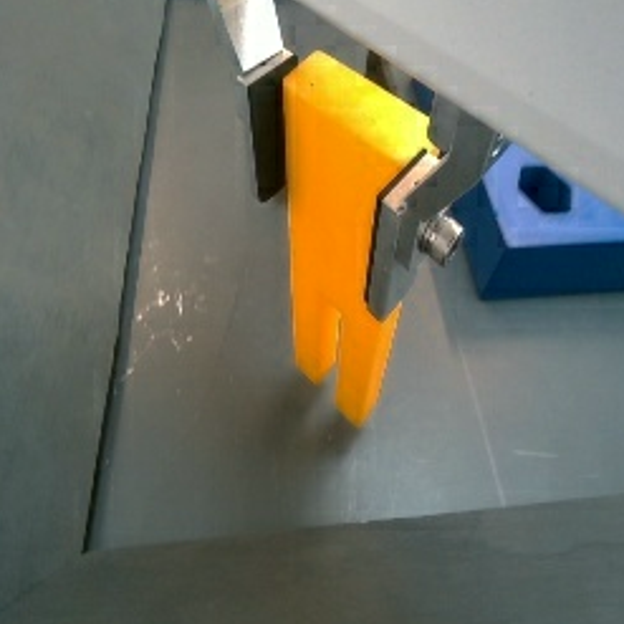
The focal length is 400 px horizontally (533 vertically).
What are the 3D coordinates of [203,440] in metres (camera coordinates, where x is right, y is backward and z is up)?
(-0.070, -0.255, -0.063)

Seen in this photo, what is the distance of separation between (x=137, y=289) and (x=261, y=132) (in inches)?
7.91

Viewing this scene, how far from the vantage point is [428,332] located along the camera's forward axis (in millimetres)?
299

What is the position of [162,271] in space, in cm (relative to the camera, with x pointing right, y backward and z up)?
(-11.8, -31.0, 2.4)

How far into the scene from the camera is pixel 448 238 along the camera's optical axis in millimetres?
114

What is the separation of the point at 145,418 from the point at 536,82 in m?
0.258

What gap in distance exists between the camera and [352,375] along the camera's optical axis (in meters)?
0.211

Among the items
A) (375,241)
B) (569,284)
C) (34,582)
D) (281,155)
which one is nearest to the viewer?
(375,241)

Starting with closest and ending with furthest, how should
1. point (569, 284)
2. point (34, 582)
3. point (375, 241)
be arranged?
point (375, 241)
point (34, 582)
point (569, 284)

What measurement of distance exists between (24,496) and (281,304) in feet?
0.586

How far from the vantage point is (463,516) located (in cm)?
23.5

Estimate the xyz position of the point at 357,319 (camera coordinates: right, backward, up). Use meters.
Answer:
(0.021, -0.179, -0.003)

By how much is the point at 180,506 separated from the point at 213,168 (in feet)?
0.741

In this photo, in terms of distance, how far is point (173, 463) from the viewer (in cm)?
24.8

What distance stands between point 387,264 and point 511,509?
180 mm

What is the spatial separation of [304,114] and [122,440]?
0.203 metres

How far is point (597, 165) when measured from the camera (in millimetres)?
64

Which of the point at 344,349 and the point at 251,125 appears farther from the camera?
the point at 344,349

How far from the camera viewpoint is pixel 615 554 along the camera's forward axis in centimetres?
20.2

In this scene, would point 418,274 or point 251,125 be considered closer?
point 251,125

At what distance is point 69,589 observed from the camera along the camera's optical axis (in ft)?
0.622

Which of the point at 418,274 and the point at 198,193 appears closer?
the point at 418,274

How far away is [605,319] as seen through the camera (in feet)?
1.024
